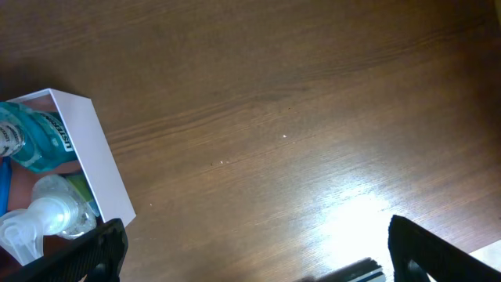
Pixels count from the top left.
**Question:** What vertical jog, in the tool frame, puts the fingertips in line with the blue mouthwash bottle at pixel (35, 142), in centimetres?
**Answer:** It's 3.3 cm down.

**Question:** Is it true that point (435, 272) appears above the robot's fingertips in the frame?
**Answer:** Nope.

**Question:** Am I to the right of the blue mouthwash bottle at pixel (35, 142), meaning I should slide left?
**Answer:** yep

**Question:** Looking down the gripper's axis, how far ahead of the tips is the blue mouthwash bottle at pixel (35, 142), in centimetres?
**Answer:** The blue mouthwash bottle at pixel (35, 142): 15.0 cm.

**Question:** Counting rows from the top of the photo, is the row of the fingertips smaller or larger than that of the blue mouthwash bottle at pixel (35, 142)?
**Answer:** The row number is larger for the fingertips.

